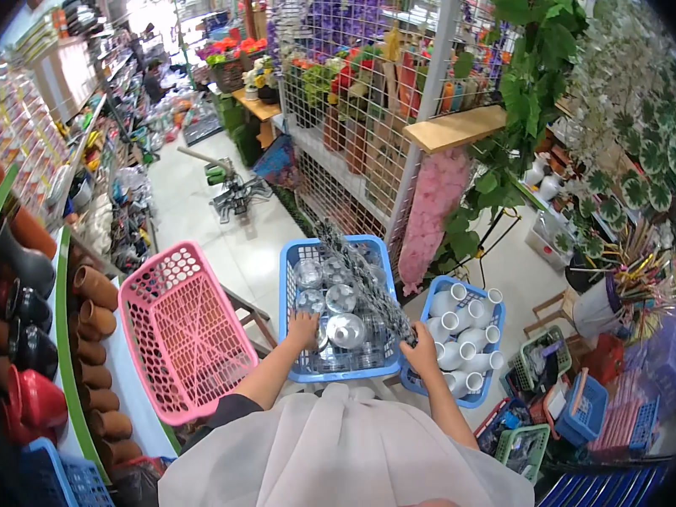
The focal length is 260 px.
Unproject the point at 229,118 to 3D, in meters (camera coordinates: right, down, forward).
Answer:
(-1.096, -1.364, 2.198)

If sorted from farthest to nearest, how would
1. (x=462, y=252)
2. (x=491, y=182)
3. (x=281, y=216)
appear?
(x=281, y=216)
(x=462, y=252)
(x=491, y=182)

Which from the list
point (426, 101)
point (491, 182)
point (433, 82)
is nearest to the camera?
point (433, 82)

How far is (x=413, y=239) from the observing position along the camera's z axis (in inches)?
30.55

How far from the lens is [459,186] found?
649 millimetres

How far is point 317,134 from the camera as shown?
1059mm

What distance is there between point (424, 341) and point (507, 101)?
563mm

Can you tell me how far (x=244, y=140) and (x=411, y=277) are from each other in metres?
1.729

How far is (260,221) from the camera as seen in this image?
1.819 metres

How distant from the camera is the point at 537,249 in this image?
5.535 ft

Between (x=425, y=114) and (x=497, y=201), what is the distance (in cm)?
40.0

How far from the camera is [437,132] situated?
1.587 feet

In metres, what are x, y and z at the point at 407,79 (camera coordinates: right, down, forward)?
(0.175, -0.435, 0.525)

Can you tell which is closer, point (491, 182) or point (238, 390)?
point (238, 390)

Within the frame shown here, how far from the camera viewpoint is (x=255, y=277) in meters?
1.640

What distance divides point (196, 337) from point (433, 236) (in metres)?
0.782

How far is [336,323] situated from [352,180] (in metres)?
0.578

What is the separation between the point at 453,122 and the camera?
508mm

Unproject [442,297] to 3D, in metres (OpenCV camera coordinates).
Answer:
(0.354, 0.150, 0.823)

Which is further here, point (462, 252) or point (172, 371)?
point (462, 252)

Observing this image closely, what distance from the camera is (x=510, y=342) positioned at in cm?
138.3

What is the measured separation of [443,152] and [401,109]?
0.561ft

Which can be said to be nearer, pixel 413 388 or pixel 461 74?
pixel 461 74
